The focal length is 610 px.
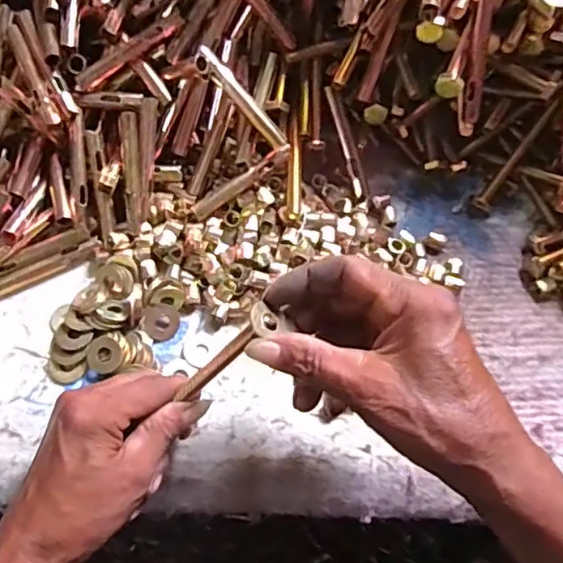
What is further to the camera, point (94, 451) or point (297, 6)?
point (297, 6)

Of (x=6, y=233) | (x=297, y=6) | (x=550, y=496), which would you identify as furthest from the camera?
(x=297, y=6)

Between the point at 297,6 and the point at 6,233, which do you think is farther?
the point at 297,6

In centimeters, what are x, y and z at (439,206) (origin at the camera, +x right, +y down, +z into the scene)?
(11.7, -5.6, 48.7)

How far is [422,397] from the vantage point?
0.282 m

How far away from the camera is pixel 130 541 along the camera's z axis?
0.700 m

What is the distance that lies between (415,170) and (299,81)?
11.4 centimetres

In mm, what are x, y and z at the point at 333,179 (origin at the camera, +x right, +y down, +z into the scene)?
(37, -76, 475)

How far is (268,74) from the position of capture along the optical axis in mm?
446

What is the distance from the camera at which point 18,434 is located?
1.210 ft

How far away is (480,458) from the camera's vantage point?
27.7 cm

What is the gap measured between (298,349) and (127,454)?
4.33 inches

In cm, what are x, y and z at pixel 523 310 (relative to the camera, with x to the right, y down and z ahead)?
(16.7, 2.2, 45.6)

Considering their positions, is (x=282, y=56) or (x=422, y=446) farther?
(x=282, y=56)

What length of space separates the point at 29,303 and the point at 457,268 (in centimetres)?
30.6

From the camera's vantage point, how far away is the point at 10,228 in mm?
400

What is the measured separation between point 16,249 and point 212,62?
0.186m

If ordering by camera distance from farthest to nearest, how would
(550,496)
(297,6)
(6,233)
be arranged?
(297,6), (6,233), (550,496)

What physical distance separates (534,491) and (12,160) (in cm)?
38.4

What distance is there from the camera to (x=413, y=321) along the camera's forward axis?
29.2cm

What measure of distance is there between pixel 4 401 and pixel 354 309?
0.234 meters

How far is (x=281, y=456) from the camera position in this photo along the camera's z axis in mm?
384

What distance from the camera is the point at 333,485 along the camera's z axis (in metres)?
0.385
